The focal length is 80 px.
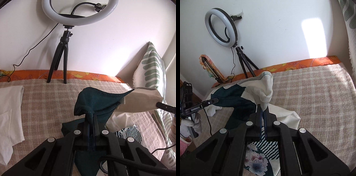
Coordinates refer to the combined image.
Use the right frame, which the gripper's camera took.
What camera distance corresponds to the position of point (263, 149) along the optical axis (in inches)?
7.60

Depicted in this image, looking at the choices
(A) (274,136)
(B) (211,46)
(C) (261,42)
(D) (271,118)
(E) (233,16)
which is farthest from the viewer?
(B) (211,46)

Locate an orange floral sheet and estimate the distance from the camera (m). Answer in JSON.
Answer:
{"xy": [301, 65], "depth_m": 0.397}

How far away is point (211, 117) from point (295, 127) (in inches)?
19.03

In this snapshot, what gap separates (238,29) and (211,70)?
461 millimetres

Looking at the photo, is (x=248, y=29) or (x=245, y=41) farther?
(x=245, y=41)

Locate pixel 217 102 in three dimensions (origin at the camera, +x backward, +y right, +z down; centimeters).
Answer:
(-26.6, -18.5, 5.7)

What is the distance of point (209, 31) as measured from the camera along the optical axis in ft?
1.059

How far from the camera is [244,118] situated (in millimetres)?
296

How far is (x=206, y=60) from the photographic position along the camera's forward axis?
21.44 inches

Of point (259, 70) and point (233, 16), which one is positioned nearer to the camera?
point (233, 16)

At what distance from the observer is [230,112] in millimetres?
378

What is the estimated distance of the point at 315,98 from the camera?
0.245 meters

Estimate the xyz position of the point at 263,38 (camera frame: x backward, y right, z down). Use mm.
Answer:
(-376, -22, -253)

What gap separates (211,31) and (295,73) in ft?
1.766

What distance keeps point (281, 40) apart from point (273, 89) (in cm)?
24.5

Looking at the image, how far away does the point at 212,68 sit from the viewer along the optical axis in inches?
23.59

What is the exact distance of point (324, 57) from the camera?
0.355m
